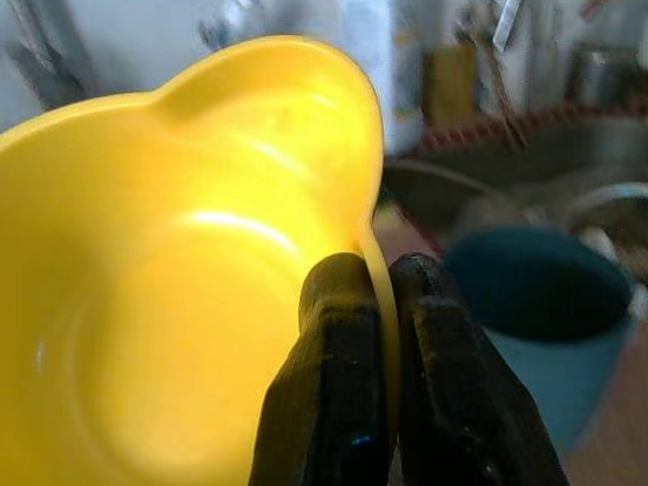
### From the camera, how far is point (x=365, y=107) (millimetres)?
110mm

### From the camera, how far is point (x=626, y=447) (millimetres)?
231mm

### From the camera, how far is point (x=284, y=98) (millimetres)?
120mm

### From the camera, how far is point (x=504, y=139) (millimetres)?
588mm

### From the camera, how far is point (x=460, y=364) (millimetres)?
63mm

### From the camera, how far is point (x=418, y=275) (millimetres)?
84mm

